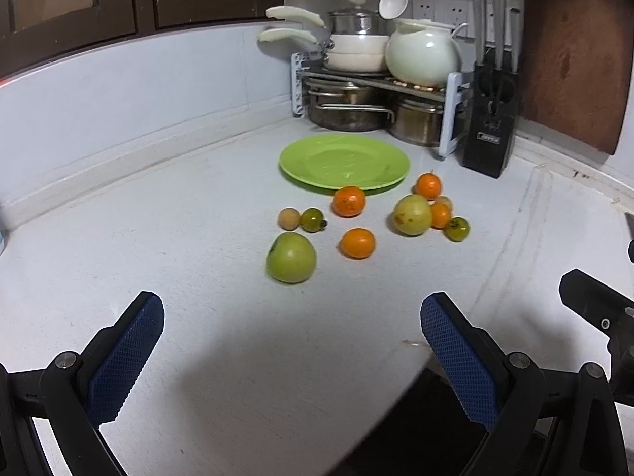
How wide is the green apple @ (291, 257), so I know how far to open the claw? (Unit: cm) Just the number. 4.8
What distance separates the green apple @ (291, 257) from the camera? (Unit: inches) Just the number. 11.4
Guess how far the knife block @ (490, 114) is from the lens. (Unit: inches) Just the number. 17.8
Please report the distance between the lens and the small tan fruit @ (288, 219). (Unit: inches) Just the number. 14.9
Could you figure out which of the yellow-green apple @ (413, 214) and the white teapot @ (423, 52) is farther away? white teapot
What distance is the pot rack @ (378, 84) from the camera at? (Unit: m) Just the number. 0.567
